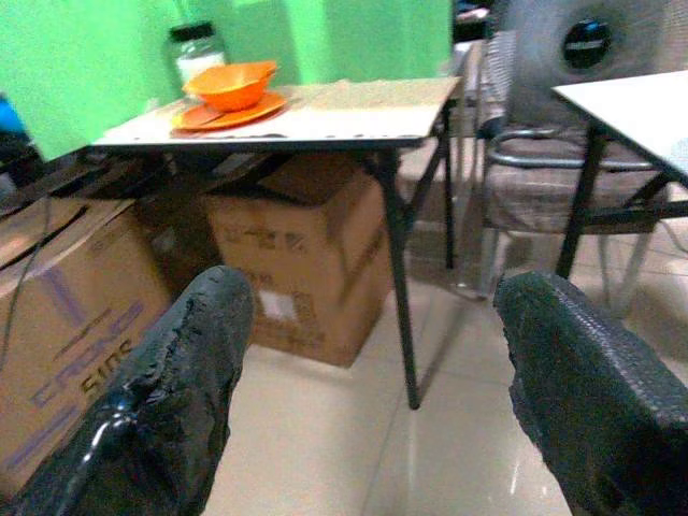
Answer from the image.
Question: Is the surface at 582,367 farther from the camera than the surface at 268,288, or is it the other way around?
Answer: the surface at 268,288

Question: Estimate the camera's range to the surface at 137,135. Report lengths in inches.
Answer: 33.1 in

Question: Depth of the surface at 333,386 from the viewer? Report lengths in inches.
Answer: 43.2 in

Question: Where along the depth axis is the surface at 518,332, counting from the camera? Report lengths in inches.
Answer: 3.6 in

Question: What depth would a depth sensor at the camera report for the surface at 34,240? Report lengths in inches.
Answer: 37.3 in

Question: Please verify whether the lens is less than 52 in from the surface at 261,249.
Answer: yes

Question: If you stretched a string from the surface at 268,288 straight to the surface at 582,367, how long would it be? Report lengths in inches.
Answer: 41.7 in

